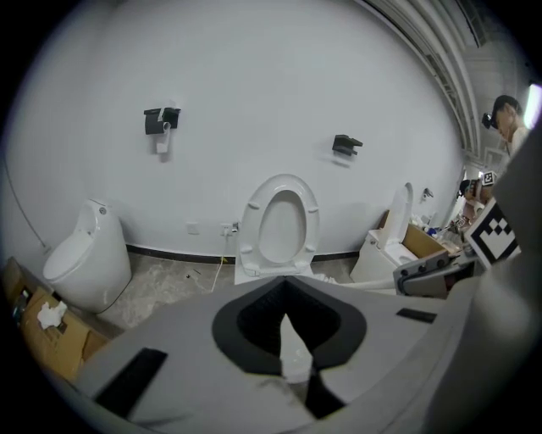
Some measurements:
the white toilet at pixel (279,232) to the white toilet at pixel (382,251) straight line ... 812 mm.
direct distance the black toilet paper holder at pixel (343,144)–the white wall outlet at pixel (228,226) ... 933 mm.
